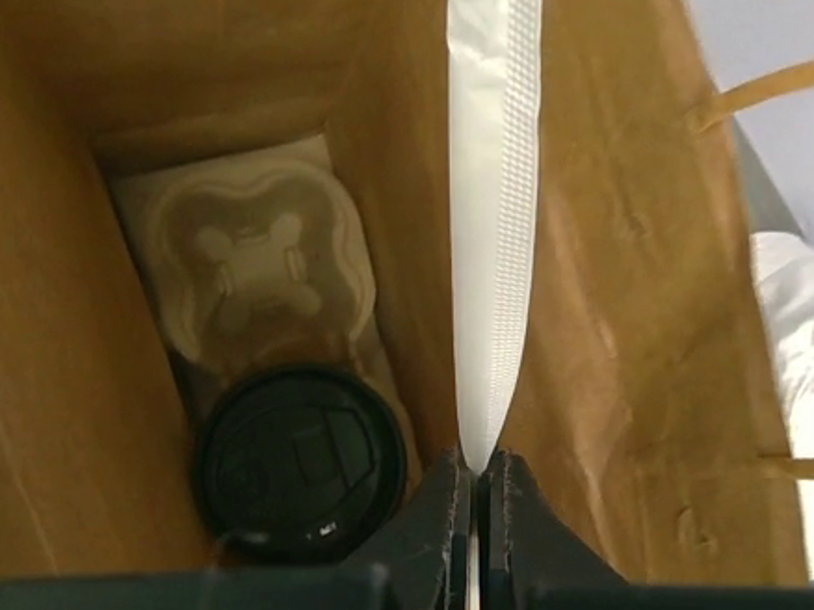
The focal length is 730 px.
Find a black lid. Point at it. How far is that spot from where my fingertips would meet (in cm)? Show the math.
Where the fingertips would meet: at (485, 464), depth ≈ 14.9 cm
Black lid: at (300, 456), depth ≈ 29.9 cm
Ahead = object depth - fingertip depth = 29.9 - 14.9 = 15.0 cm
Right of the fingertips ≈ -7.9 cm
Down from the fingertips ≈ 1.5 cm
Total distance = √(ahead² + right² + down²) = √(15.0² + (-7.9)² + 1.5²) = 17.0 cm
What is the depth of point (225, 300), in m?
0.384
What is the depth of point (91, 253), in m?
0.255
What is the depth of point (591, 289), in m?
0.185
